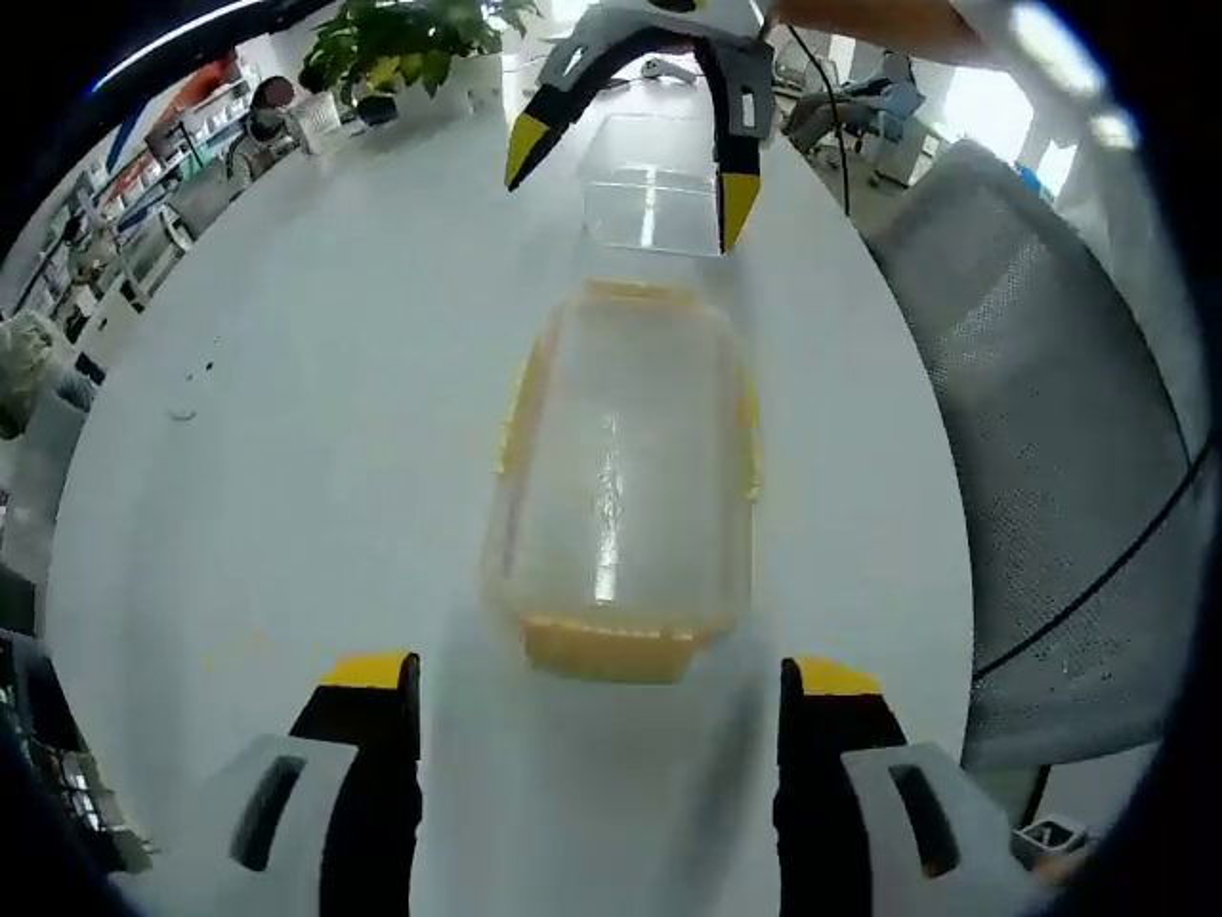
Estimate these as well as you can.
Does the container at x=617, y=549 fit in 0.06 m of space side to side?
no
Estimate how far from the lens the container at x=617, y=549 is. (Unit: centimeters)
16.9
